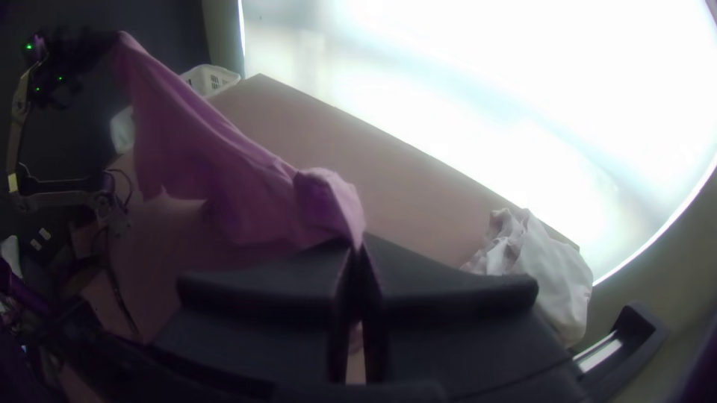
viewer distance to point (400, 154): 63.2 cm
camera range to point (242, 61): 121.8 cm
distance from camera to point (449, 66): 63.2 cm
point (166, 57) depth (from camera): 119.1 cm
